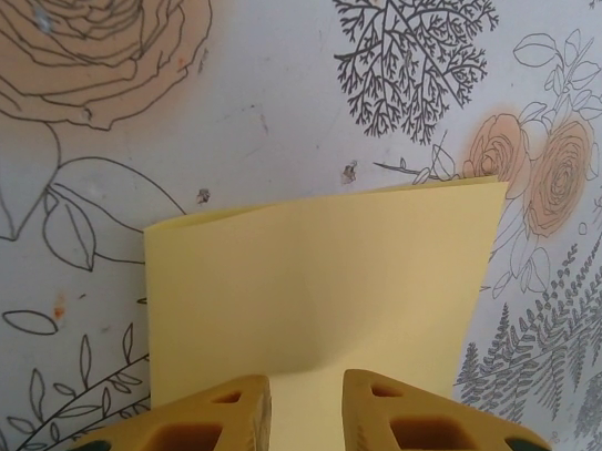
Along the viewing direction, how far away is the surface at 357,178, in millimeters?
I'd say 91 millimeters.
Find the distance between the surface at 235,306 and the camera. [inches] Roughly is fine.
Close to 3 inches.
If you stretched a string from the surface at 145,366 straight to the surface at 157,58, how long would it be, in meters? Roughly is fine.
I get 0.05 meters.
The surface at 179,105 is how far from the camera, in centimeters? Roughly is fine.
It's roughly 7 centimeters from the lens.
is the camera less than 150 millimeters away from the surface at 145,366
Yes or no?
Yes.
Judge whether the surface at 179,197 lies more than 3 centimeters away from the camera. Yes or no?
Yes.
